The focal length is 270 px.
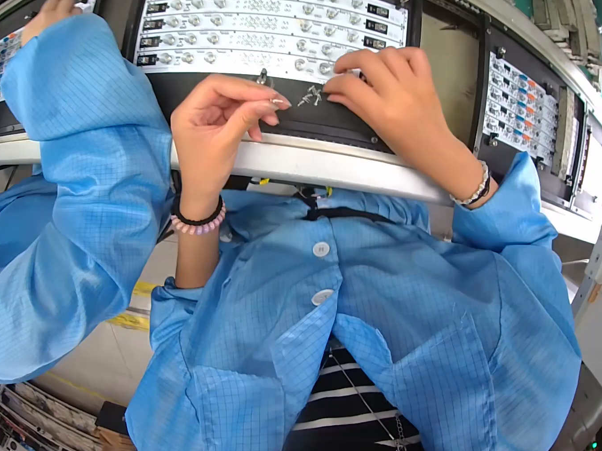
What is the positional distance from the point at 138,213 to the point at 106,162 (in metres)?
0.064

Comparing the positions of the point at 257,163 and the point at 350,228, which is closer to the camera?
the point at 257,163

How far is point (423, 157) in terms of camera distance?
0.717 ft

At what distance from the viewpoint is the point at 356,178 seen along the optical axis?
0.286 meters

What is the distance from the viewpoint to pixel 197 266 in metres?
0.312

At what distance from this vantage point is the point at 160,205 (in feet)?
0.963

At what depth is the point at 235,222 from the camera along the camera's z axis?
0.510 meters

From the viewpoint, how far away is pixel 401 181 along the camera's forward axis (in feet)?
0.954

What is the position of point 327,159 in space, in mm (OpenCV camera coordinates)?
(28, -69, 279)

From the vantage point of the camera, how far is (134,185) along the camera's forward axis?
230 millimetres

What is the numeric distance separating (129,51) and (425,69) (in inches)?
11.70

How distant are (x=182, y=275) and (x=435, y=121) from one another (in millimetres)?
330

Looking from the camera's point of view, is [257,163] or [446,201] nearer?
[257,163]

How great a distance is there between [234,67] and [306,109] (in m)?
0.086

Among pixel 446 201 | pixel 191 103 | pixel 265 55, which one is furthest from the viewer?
pixel 446 201

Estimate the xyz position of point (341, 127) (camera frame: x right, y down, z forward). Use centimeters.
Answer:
(4.4, -10.3, 27.2)

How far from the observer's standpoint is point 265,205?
0.451 m

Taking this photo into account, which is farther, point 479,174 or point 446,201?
point 446,201

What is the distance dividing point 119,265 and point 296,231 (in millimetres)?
209

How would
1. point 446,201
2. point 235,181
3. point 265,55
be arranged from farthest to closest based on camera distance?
point 235,181
point 446,201
point 265,55

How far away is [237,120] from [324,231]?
18.5 cm

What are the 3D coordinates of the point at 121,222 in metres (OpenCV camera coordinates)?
(-0.172, -0.003, 0.220)

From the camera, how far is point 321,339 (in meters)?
0.170
